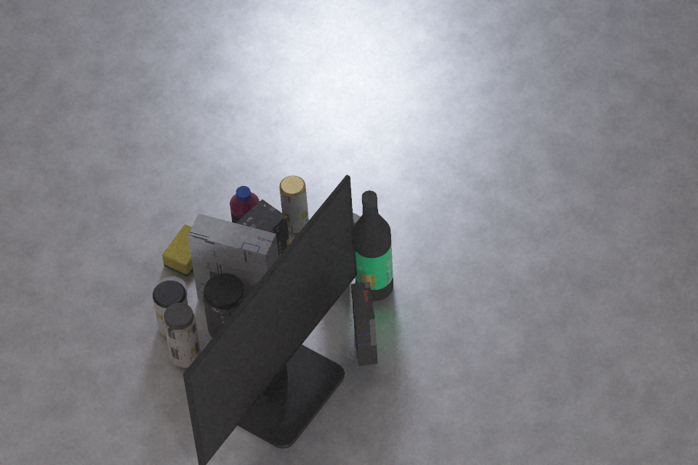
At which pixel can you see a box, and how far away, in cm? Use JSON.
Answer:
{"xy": [364, 323], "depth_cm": 499.9}

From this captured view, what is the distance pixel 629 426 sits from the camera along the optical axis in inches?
197.27

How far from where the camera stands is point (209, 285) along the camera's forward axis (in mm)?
5083

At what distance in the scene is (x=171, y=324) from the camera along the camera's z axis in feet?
16.454

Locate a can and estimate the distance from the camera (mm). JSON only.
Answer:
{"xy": [294, 203], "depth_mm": 5226}

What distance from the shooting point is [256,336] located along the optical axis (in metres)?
4.828

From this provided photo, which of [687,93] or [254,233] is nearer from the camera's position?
[254,233]

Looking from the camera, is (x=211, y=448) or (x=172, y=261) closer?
(x=211, y=448)

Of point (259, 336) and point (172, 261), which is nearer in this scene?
point (259, 336)

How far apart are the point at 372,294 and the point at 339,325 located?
0.092 m

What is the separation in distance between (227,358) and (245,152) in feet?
2.604

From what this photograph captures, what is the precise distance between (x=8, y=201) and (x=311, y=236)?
2.775ft

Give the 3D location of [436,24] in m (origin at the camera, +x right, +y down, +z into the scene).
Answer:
(0.190, -0.452, 5.627)

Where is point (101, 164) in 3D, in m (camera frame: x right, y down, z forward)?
(-0.520, -0.143, 5.440)

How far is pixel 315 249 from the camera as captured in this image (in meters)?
4.892

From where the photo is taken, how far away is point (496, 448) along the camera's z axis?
16.383ft

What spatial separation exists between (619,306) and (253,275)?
0.735 meters

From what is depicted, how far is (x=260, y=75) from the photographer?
5.564 m

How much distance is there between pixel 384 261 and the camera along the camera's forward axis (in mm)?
5108
